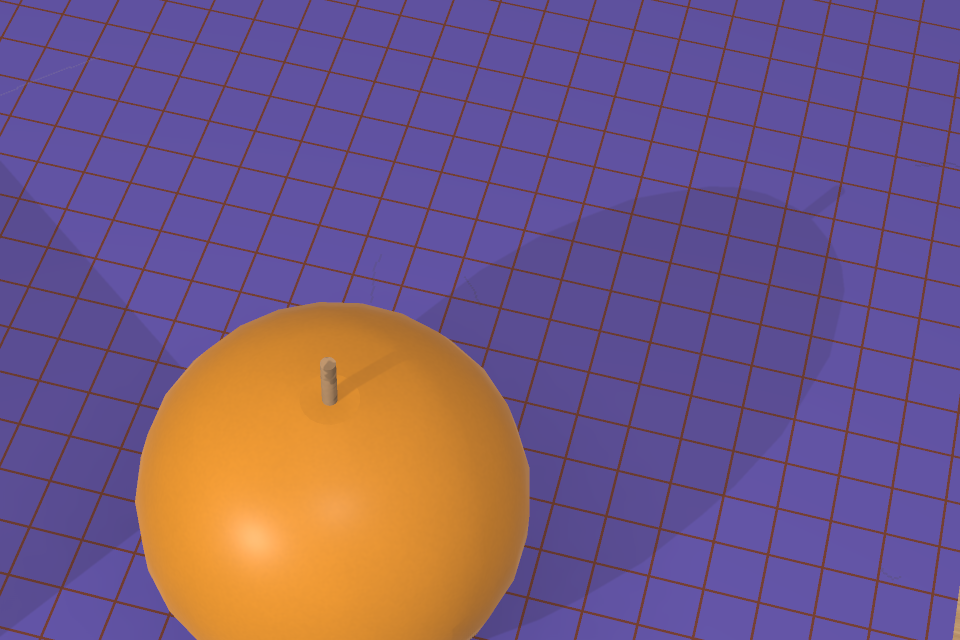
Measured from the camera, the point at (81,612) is 14 inches away.
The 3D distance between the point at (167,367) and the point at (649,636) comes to 4 inches.
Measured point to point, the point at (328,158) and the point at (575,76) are 2 inches apart.
